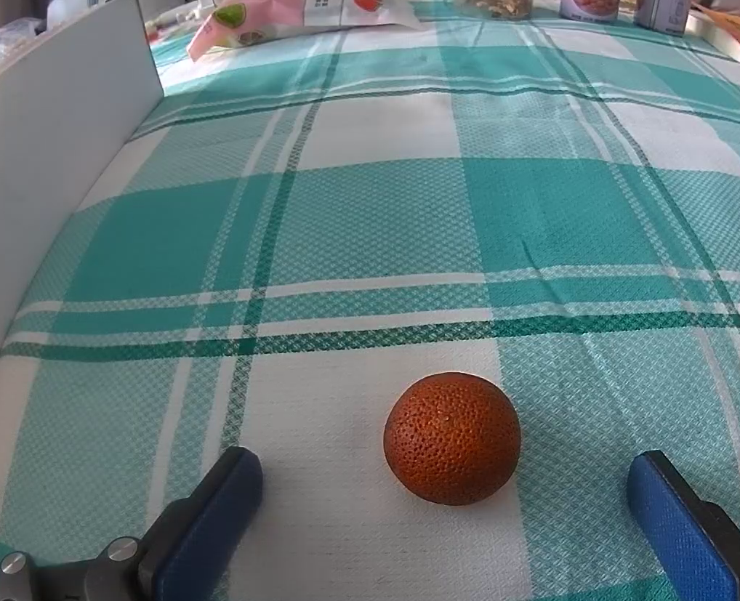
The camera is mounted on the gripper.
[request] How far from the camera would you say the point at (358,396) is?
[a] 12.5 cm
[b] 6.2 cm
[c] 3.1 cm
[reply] [a] 12.5 cm
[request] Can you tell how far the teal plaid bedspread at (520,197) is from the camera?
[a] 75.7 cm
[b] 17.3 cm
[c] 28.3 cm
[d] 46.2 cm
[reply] [b] 17.3 cm
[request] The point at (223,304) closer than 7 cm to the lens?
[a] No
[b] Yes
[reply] [a] No
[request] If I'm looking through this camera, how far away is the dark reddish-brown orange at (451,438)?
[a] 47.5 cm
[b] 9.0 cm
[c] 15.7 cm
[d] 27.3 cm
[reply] [b] 9.0 cm
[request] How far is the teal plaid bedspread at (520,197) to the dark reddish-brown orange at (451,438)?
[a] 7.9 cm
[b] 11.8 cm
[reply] [b] 11.8 cm
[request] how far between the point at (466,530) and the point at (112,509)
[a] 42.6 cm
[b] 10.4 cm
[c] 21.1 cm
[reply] [b] 10.4 cm
